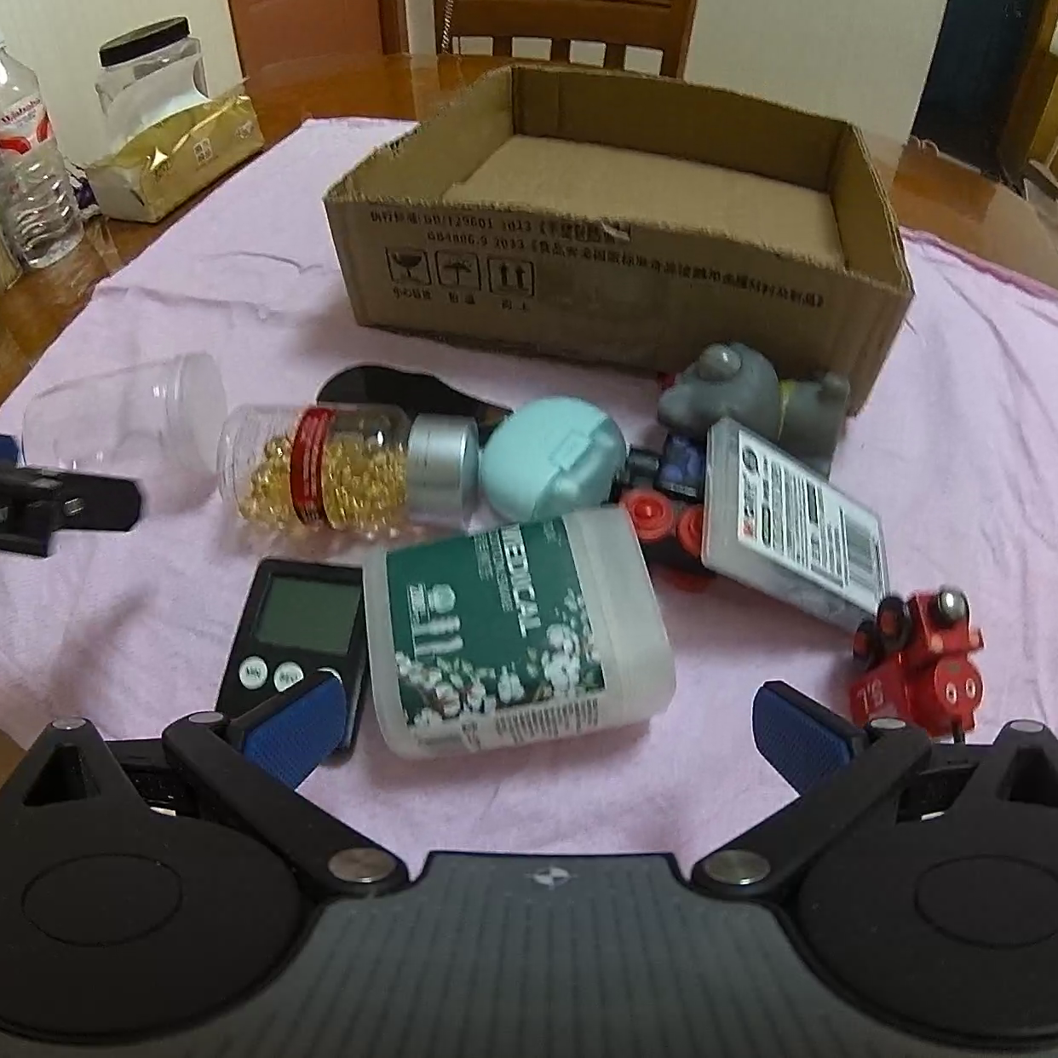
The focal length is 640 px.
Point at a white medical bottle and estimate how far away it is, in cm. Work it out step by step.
Position in the image: (522, 633)
Edges: (369, 664), (657, 606)
Apparent size = sqrt((657 - 369)^2 + (664 - 606)^2) = 294 px
Real size ≈ 8.0 cm
Distance from the camera = focal length * real size / apparent size = 640 * 8.0 / 294 = 17.4 cm
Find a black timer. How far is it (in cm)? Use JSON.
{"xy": [301, 633], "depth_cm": 20.3}
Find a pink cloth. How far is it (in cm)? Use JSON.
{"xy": [999, 428], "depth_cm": 27.1}
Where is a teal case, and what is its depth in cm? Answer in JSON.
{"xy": [556, 462], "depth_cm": 22.6}
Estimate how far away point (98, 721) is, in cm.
18.7
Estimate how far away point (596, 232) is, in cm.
22.2
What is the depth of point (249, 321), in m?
0.302
